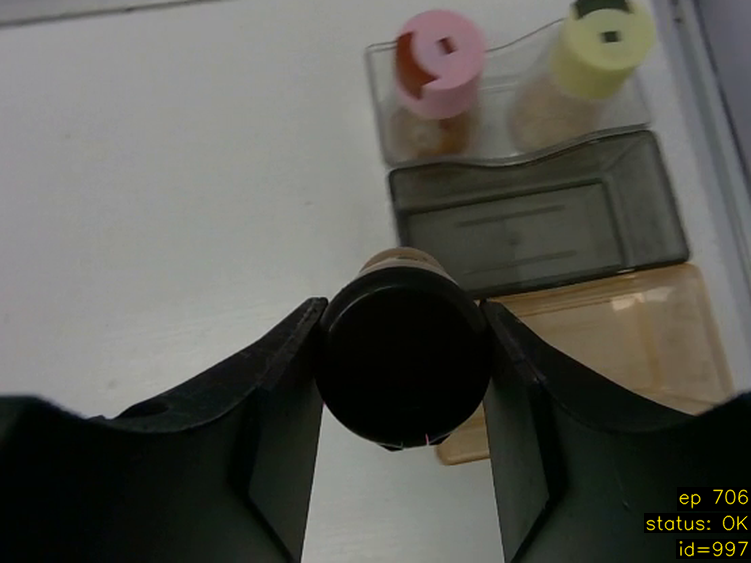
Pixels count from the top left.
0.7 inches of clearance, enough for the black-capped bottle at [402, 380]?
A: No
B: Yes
A
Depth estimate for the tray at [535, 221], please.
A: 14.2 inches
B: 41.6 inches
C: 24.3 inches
A
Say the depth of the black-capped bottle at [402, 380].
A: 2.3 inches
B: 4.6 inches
B
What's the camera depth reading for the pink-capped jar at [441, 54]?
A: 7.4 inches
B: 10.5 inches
B
